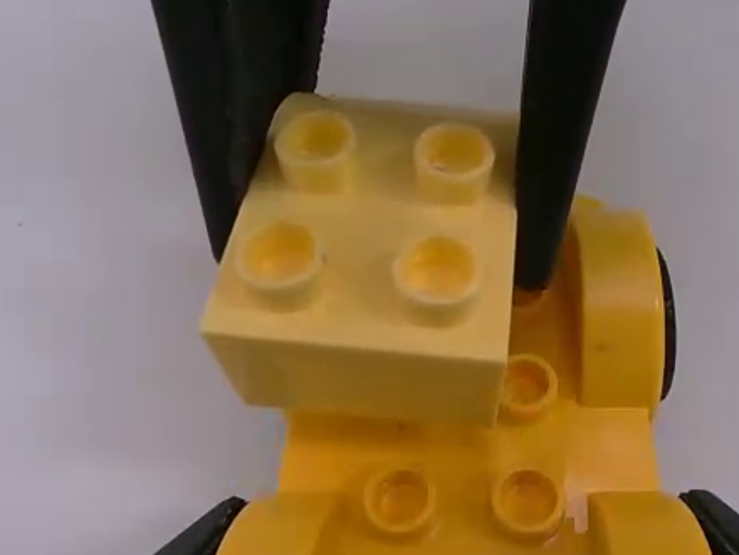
Which of the black wheel located at (669, 325) or the pale yellow four-stud block located at (377, 246) would a right-to-left scan of the image pass over second?
[A] the black wheel [B] the pale yellow four-stud block
B
Quick one: tapping the black wheel located at (669, 325) to move it farther from the pale yellow four-stud block located at (377, 246). right or left side, as seen in the image?
[A] right [B] left
B
